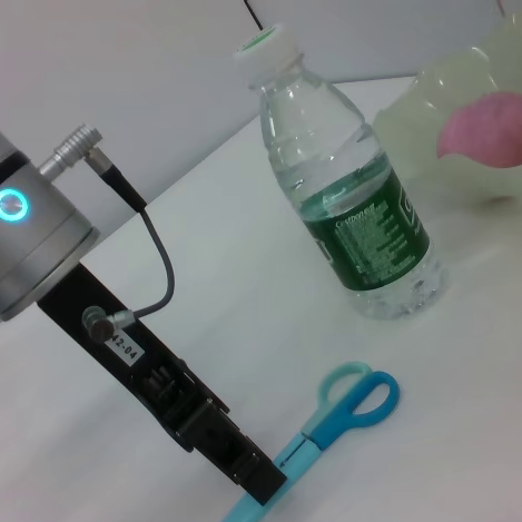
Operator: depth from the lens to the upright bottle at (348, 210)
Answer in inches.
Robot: I'd say 14.4 in.
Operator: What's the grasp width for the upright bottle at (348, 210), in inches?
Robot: The upright bottle at (348, 210): about 2.3 in.
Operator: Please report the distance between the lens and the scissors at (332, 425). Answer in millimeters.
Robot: Roughly 355 mm.
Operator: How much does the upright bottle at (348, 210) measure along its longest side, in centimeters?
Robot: around 18.1 cm
